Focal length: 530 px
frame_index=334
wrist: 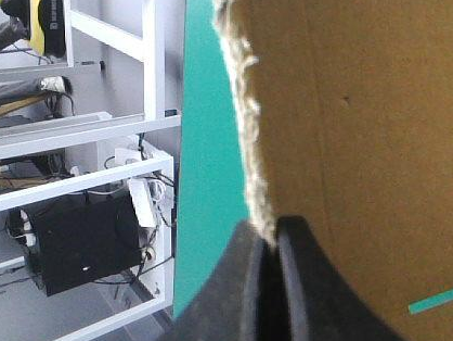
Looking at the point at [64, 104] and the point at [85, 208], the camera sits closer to the point at [85, 208].
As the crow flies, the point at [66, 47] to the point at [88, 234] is 1.17 m.
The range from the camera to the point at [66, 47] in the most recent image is 2.90 m.
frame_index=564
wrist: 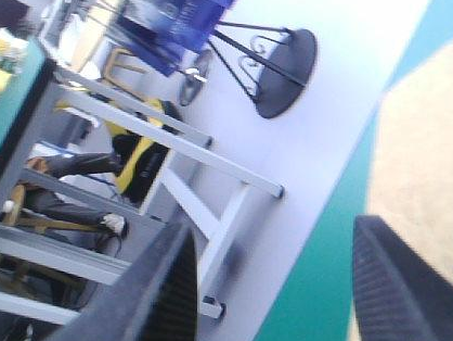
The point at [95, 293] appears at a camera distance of 3.54 m.
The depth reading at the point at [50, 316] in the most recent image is 1.93 m.
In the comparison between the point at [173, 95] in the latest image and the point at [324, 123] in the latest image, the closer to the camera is the point at [324, 123] in the latest image.
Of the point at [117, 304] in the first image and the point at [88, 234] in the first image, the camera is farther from the point at [117, 304] in the first image.
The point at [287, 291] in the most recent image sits 0.62 m from the camera.
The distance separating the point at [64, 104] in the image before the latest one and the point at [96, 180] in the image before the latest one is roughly 1.65 m.
